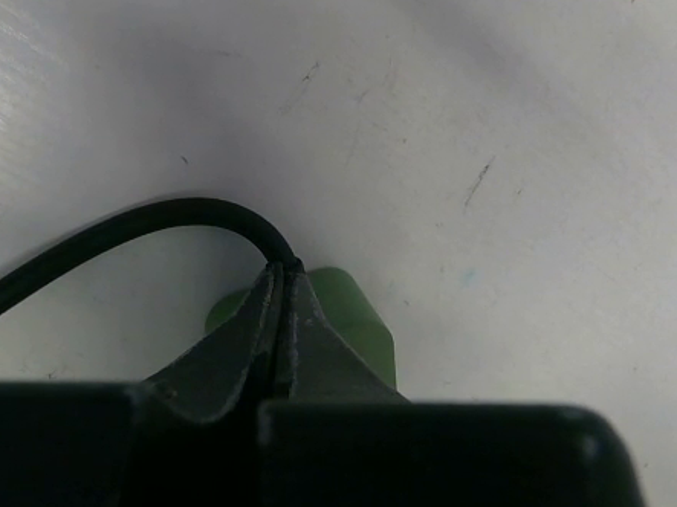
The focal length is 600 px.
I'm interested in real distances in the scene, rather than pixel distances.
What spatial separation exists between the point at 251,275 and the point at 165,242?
0.026 meters

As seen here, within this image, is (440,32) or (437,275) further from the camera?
(437,275)

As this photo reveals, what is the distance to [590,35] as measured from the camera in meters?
0.173

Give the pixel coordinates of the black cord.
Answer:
(115,237)

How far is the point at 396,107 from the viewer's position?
16.1 centimetres

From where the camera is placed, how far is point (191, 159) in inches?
5.75

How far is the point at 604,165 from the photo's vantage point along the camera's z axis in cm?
19.7

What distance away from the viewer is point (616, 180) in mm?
202

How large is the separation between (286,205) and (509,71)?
0.243ft

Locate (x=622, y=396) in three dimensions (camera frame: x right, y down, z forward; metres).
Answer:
(0.117, 0.059, 0.256)

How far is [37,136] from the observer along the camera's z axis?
131mm

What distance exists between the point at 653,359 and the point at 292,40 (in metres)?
0.202

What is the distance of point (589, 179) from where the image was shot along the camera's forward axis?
0.197 m

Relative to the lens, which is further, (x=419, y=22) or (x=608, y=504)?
(x=419, y=22)

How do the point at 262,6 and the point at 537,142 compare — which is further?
the point at 537,142

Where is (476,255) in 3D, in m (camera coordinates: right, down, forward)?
(0.044, 0.000, 0.194)

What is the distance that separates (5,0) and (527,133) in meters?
0.142

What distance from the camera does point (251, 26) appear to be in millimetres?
138
